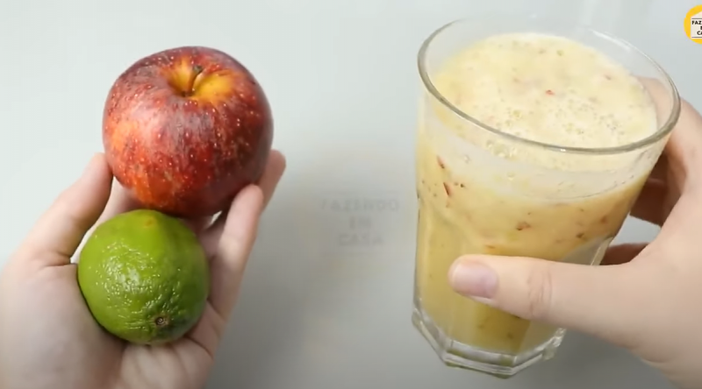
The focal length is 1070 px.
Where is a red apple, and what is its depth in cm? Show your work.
Pixel: (187, 130)
Opposite edges: (122, 185), (252, 74)
Apparent size = √((252 - 122)² + (185 - 74)²) = 171 px
Real size ≈ 6.9 cm
Depth = focal length × real size / apparent size = 1070 × 6.9 / 171 = 43.2 cm
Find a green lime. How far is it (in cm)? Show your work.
Pixel: (145, 276)
Opposite edges: (108, 220), (182, 335)
Apparent size = √((182 - 108)² + (335 - 220)²) = 137 px
Real size ≈ 5.1 cm
Depth = focal length × real size / apparent size = 1070 × 5.1 / 137 = 39.8 cm
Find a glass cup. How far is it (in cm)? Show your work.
Pixel: (515, 196)
Opposite edges: (452, 364), (578, 25)
Apparent size = √((578 - 452)² + (364 - 25)²) = 362 px
Real size ≈ 13.5 cm
Depth = focal length × real size / apparent size = 1070 × 13.5 / 362 = 39.9 cm
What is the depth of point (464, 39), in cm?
42.8
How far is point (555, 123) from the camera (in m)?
0.390
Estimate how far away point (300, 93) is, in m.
0.534
